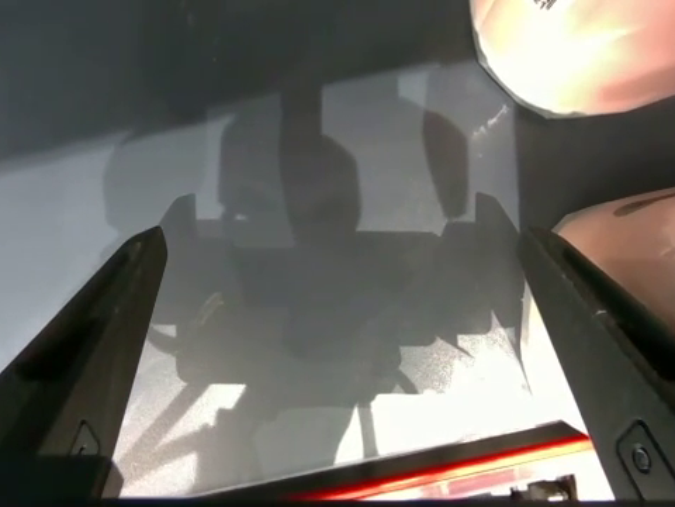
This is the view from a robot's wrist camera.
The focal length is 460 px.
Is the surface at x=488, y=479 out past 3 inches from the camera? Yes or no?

yes

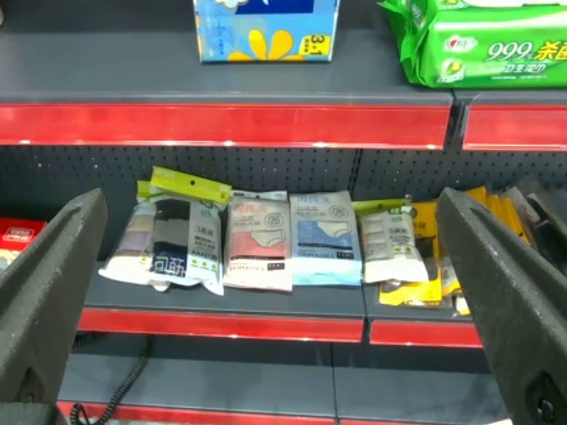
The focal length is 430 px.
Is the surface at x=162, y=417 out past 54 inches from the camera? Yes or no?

no

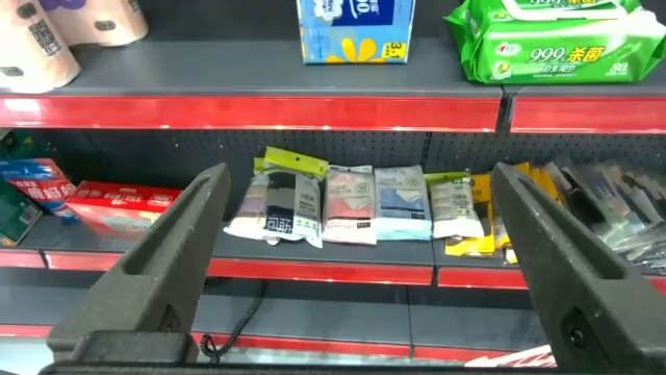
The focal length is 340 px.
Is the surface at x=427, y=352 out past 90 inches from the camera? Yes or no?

no

